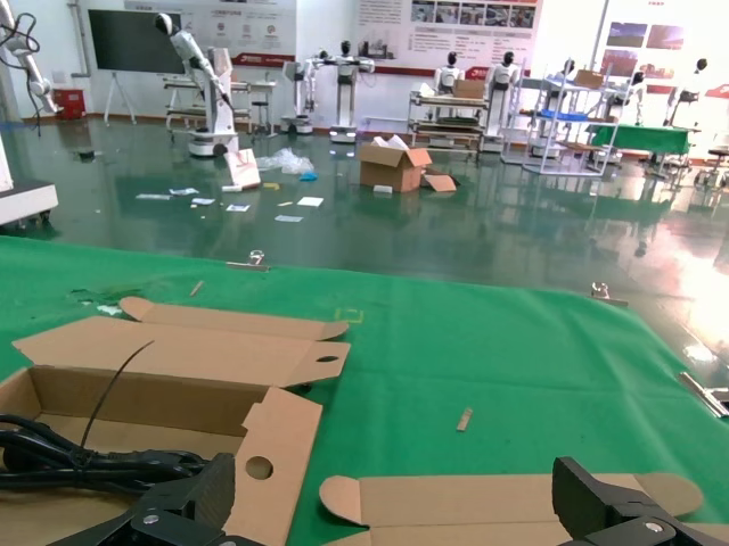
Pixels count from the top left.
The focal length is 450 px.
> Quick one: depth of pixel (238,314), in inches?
24.1
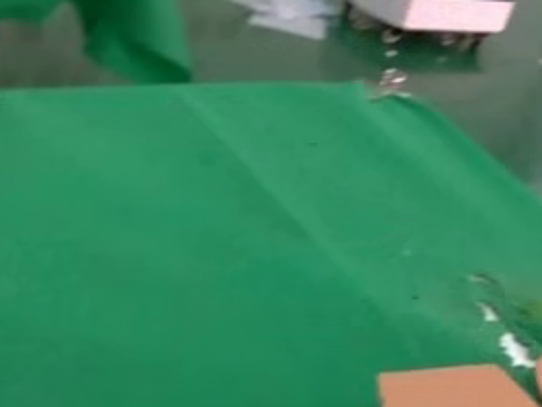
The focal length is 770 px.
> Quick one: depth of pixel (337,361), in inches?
20.6
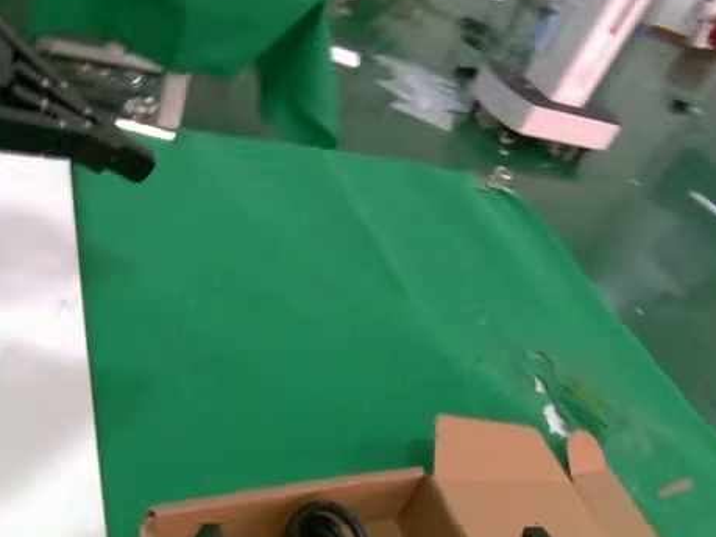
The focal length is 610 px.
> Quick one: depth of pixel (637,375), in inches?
25.3
